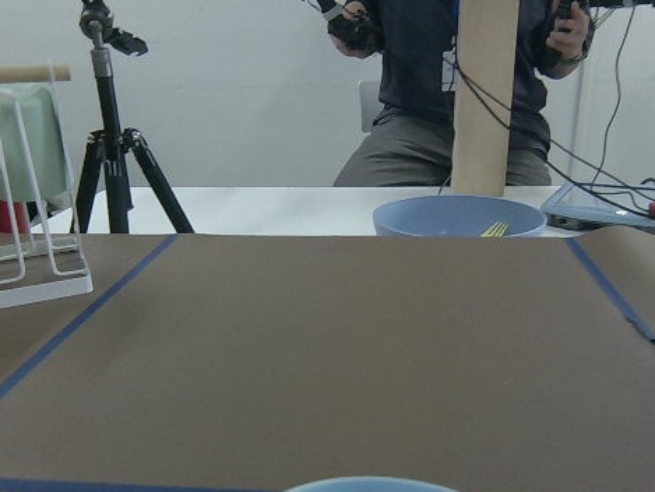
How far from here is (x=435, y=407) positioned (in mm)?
354

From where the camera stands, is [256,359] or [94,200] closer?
[256,359]

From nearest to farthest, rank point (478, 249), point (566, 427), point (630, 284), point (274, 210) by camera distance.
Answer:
point (566, 427) < point (630, 284) < point (478, 249) < point (274, 210)

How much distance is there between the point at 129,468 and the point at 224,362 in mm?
111

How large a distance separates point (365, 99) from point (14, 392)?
1567mm

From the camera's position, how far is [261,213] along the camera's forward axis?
115.6cm

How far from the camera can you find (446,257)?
1.941ft

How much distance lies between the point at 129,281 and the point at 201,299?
8.5 cm

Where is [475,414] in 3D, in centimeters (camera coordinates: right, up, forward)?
(8.0, -9.1, 34.7)

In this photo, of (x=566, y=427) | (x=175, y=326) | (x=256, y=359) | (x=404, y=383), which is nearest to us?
(x=566, y=427)

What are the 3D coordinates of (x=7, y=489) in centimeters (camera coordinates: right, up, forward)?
(-14.9, -11.3, 29.7)

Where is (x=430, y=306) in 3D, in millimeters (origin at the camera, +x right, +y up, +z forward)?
(78, -46, 488)

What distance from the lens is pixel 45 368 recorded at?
0.411m

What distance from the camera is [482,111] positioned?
1.188 metres

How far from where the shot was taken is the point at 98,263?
60.3 centimetres

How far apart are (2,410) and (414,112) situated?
4.440ft

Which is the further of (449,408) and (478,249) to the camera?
(478,249)

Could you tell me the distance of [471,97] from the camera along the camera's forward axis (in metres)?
1.188

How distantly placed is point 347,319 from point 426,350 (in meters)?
0.072

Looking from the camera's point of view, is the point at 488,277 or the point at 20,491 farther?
the point at 488,277

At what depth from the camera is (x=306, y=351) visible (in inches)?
16.66

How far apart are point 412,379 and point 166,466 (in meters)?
0.151

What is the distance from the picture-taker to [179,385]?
15.18 inches
